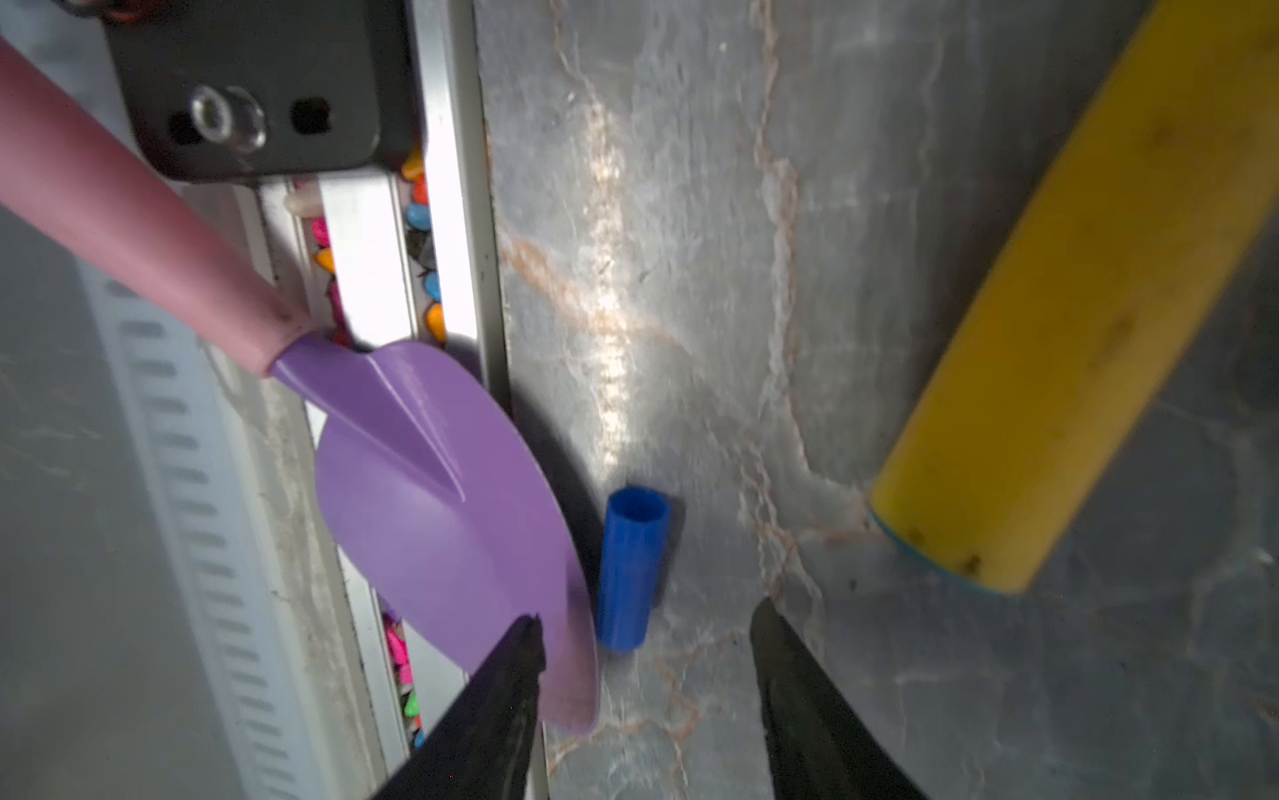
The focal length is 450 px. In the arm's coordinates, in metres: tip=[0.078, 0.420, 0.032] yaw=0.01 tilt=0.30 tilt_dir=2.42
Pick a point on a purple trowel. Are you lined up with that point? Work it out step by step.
Purple trowel: at (443, 499)
Going straight down, the gripper lands at: (651, 606)
Gap right in the image ≈ -0.058 m
Gap up in the image ≈ 0.016 m
Image right, in the arm's axes = (cos(yaw), sin(yaw)) = (cos(0.01), sin(0.01)) = (1.000, 0.010)
Image up, in the arm's axes = (-sin(yaw), cos(yaw)) = (-0.010, 1.000)
Move = gap right · image right + gap up · image up = -0.058 · (1.000, 0.010) + 0.016 · (-0.010, 1.000) = (-0.058, 0.015) m
New position = tip + move = (0.078, 0.420) + (-0.058, 0.015) = (0.020, 0.435) m
Length of the move = √((-0.058)² + 0.015²) = 0.060 m
Lined up (within 0.02 m)? 0.060 ≥ 0.02, so no
